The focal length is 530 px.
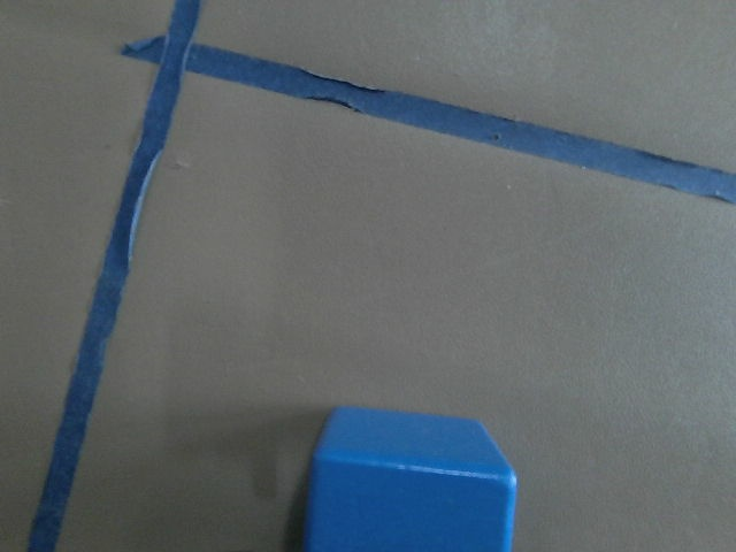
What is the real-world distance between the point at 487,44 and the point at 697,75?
7.1 cm

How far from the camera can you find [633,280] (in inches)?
7.01

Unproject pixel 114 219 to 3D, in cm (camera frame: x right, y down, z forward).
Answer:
(-8.8, -1.9, 18.3)

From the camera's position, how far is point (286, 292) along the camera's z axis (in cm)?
18.1

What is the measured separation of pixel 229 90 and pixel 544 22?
0.110 m

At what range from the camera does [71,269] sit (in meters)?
0.183

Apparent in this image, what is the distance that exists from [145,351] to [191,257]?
36 mm

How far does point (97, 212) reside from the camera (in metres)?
0.183

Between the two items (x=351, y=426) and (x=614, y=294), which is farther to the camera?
(x=614, y=294)

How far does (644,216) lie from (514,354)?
0.064m

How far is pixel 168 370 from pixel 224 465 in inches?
1.47

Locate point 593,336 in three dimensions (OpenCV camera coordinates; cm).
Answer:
(7.5, 2.1, 17.8)

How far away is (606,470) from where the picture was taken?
0.582 ft

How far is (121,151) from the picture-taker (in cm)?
18.3

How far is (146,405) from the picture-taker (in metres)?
0.182

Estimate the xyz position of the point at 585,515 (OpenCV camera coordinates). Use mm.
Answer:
(72, 81, 177)

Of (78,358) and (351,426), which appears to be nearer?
(351,426)

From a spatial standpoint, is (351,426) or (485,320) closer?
(351,426)

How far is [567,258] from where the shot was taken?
17.9cm

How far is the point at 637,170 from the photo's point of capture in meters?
0.178

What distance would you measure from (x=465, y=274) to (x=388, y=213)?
0.109 feet
